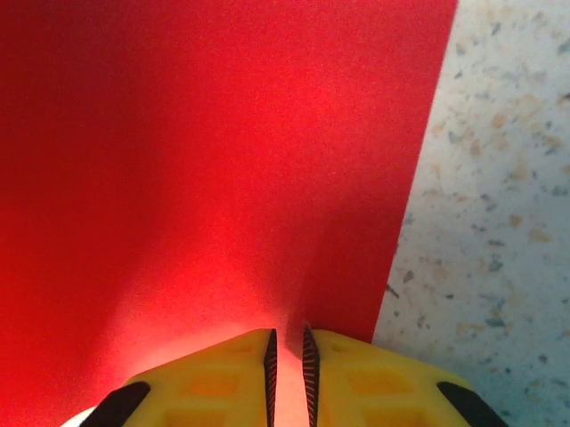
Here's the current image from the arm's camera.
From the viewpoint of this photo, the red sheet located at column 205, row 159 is 0.089 m away.
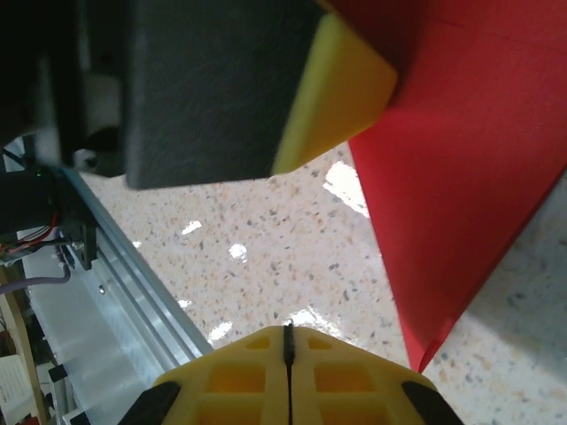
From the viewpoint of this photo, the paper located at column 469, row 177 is 0.090 m away.
